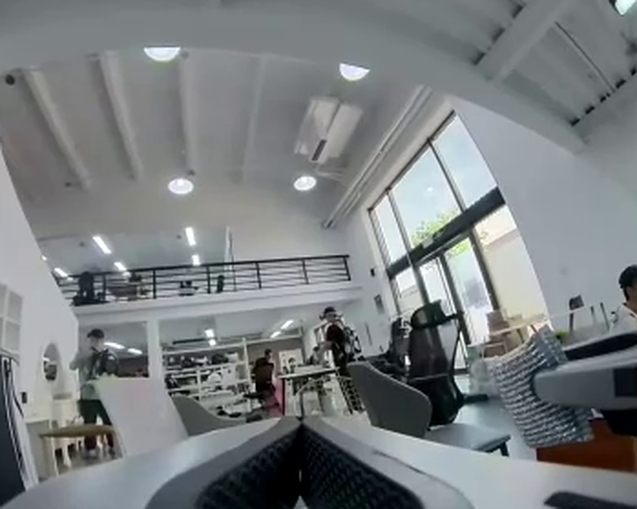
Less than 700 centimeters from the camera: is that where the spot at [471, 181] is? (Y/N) Y
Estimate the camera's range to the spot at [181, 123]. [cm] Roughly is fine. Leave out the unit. 486
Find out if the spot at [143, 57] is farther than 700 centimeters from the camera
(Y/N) N
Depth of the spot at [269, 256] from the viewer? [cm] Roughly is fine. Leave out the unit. 641
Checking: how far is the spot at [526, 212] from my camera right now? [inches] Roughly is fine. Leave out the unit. 122
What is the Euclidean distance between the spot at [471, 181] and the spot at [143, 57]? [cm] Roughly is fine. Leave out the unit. 567
